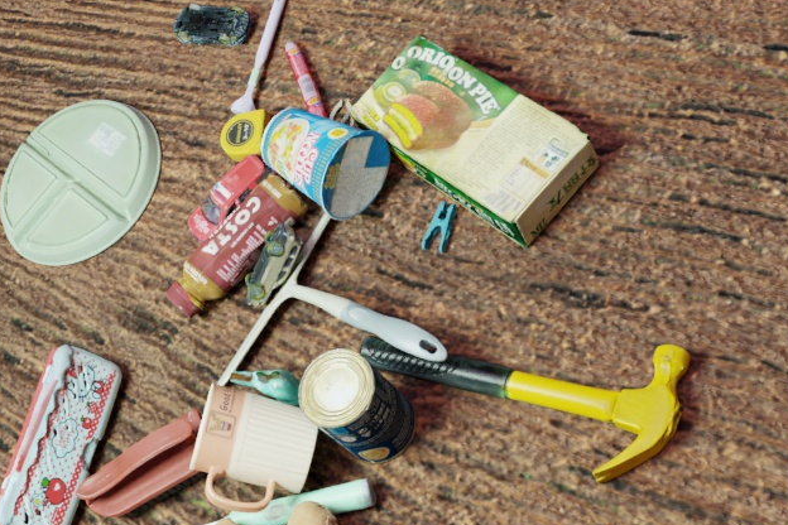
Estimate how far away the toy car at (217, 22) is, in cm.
141.8
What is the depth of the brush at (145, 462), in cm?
116.3
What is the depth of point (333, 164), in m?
1.15
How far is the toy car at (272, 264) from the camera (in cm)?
120.4
